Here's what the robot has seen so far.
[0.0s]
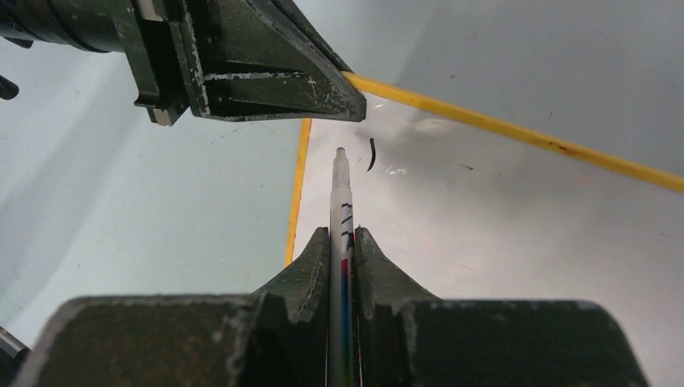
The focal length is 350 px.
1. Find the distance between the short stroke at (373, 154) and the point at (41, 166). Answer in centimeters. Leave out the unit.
38.6
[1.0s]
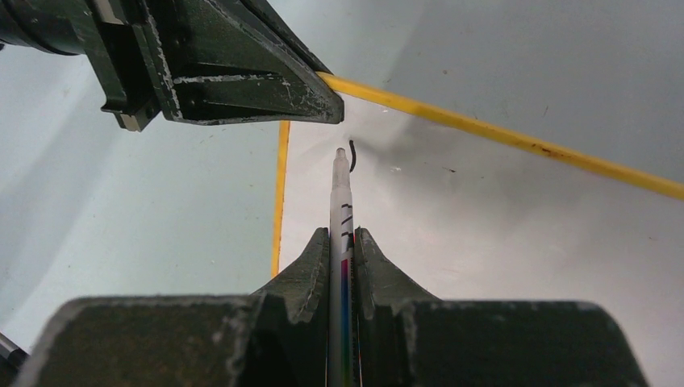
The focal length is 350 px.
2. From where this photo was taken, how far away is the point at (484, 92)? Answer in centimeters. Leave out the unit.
35.7
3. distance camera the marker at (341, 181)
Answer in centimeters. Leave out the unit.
16.1
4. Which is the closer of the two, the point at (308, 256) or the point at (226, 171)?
point at (308, 256)
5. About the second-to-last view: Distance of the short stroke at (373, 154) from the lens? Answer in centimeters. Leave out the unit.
20.6
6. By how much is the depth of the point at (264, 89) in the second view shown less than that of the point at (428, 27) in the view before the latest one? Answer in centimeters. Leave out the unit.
21.4
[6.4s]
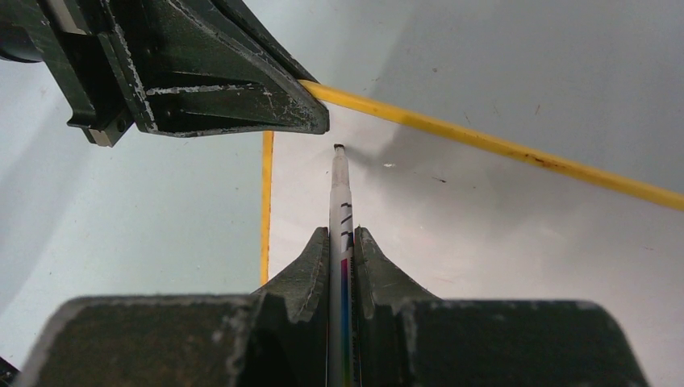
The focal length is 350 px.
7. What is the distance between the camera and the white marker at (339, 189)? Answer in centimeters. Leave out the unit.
14.9
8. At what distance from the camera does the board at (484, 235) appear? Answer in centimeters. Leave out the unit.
19.3
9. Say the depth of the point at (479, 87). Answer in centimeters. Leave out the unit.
35.0
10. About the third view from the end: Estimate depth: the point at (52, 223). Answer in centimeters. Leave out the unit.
36.2
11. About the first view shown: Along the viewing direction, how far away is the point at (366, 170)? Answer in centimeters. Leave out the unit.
21.5
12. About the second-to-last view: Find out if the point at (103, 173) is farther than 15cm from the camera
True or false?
True
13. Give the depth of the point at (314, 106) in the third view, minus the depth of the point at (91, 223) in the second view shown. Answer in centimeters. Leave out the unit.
-19.5
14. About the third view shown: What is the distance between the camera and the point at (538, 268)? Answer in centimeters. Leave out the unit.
19.7
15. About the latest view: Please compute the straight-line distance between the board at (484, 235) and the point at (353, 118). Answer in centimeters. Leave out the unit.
9.8
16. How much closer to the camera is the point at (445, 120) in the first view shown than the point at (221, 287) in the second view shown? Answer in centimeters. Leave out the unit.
16.2
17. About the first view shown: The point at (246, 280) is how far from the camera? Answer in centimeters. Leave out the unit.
34.1
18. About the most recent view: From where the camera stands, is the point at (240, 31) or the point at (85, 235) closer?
point at (240, 31)
